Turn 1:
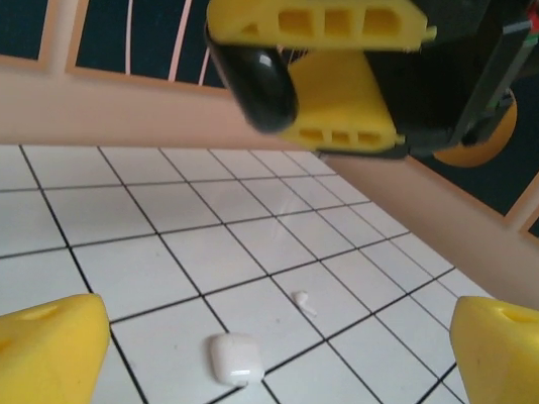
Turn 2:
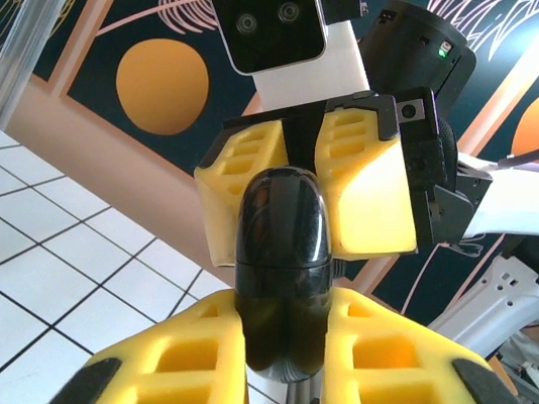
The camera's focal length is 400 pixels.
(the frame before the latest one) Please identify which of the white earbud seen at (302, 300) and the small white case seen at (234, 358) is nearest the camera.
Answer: small white case
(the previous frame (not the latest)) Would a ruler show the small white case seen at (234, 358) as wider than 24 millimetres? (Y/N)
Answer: Y
